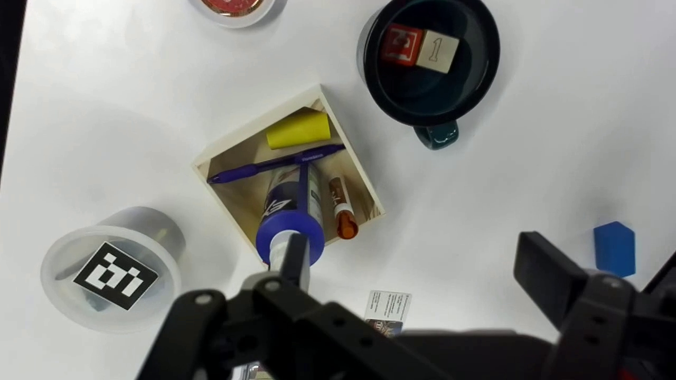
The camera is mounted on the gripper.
Compare the depth of the box at pixel x=257, y=124 and the spot at x=264, y=258. Which is farther?
box at pixel x=257, y=124
how far is it the brown marker at pixel x=341, y=206 to the purple pen at pixel x=249, y=170
Report lengths in cm.
9.2
Let me know the depth of the spot at x=146, y=106. Report lengths in cm.
37.4
From the camera's point of view, is the purple pen at pixel x=249, y=170 more than 90 cm away?
No.
distance from camera to the brown marker at pixel x=341, y=206? Report lengths in cm.
33.5
Could you estimate how far the spot at x=518, y=141 is from the camera? Report lengths in cm.
41.5
Say whether the spot at x=45, y=362 sits closer to the lens than the spot at x=182, y=28 does.
No.
